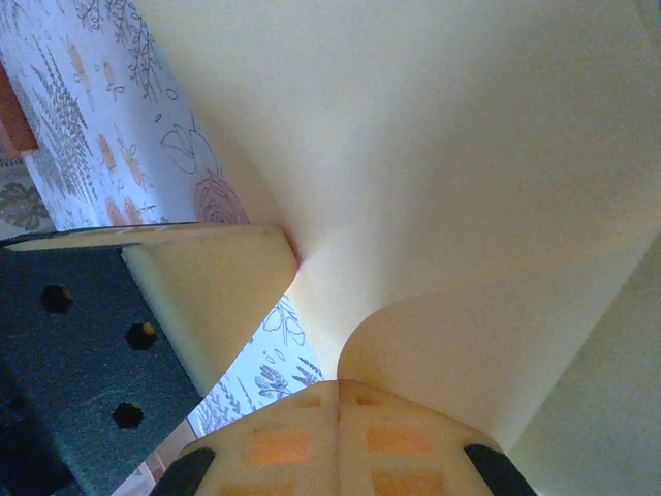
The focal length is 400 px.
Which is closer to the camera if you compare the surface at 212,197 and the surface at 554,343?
The surface at 554,343
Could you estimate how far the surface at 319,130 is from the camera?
8 centimetres
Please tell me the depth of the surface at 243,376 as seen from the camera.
18 centimetres
